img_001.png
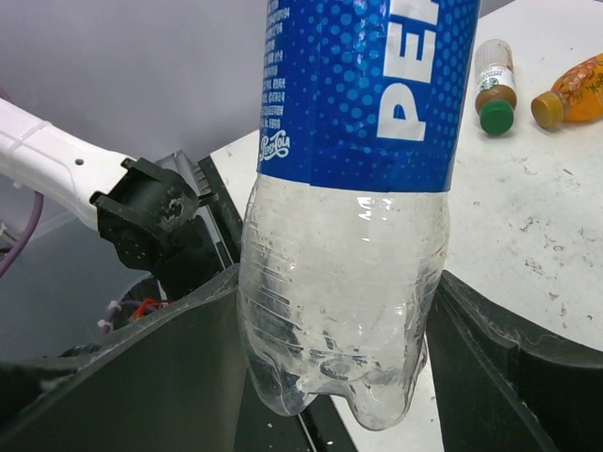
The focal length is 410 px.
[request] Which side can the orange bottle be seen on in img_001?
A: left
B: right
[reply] B
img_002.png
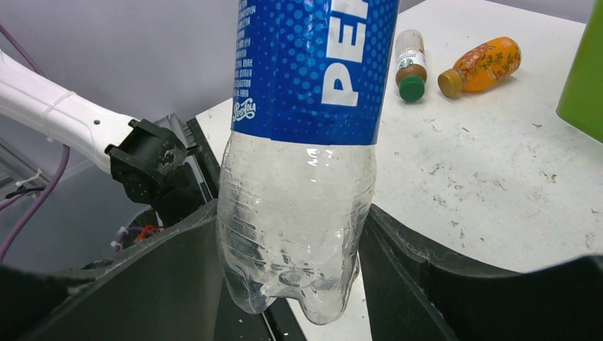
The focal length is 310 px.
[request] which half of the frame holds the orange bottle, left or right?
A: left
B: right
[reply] B
